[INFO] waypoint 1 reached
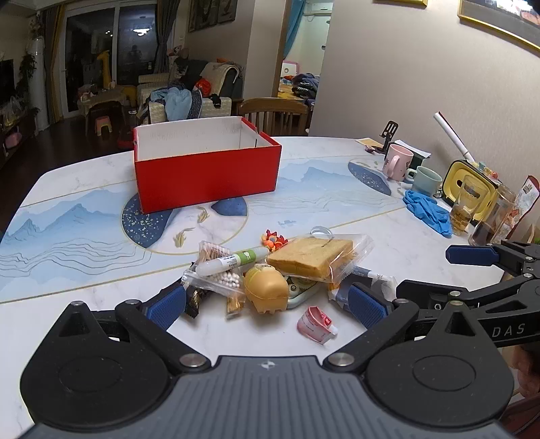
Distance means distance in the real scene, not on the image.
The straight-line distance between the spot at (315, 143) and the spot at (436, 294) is 782 millimetres.
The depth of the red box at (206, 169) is 433 millimetres.
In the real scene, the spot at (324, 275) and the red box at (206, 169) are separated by 278 millimetres, point to point.
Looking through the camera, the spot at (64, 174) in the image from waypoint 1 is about 511 millimetres away.
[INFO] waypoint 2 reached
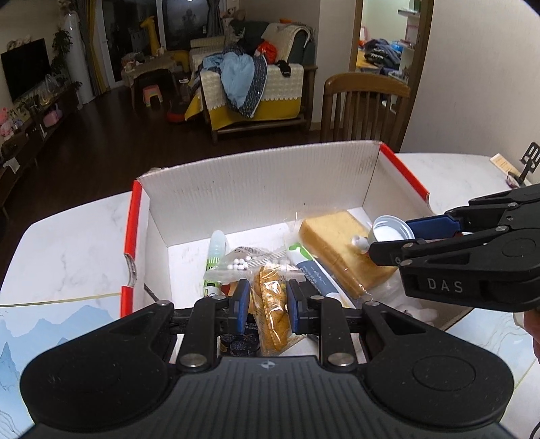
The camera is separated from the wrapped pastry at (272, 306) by 139 millimetres.
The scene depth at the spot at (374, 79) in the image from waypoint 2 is 817 millimetres.
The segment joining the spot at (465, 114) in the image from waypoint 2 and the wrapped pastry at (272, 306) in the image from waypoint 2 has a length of 986 millimetres.
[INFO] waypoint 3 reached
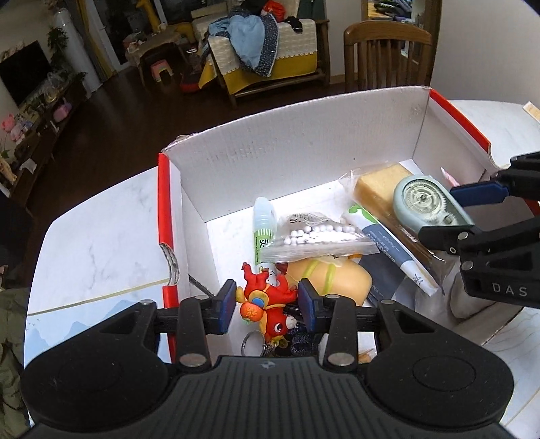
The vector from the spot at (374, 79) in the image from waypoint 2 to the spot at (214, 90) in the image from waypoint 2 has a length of 1030 millimetres.
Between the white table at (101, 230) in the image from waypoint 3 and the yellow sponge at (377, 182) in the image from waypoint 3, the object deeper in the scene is the white table.
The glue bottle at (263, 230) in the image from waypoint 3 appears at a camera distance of 239 millimetres.
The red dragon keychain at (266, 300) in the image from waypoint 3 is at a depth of 148 millimetres.
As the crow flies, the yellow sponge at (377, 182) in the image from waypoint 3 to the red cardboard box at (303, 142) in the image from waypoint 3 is 79 millimetres.
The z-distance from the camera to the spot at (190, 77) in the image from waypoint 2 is 2294 millimetres.
